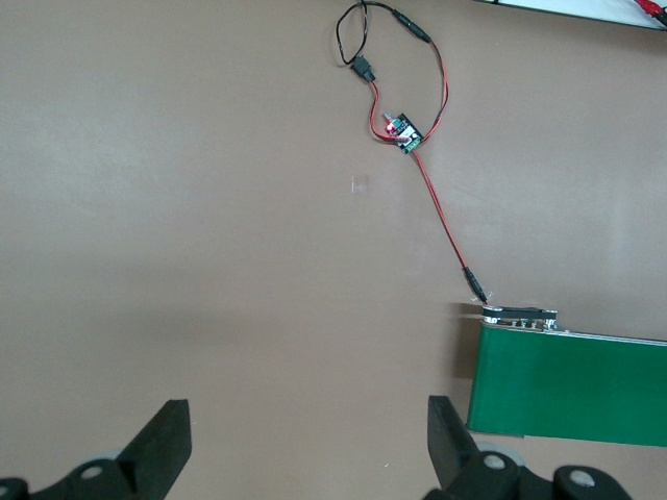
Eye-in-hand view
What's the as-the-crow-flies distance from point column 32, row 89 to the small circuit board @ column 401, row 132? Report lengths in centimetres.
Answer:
52.0 centimetres
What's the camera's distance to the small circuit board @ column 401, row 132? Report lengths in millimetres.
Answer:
581 millimetres
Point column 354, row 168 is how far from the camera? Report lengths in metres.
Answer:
0.590 metres
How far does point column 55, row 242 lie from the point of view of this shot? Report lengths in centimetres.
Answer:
57.7 centimetres
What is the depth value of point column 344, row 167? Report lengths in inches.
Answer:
23.2 inches
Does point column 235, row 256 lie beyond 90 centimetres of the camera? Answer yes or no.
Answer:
No
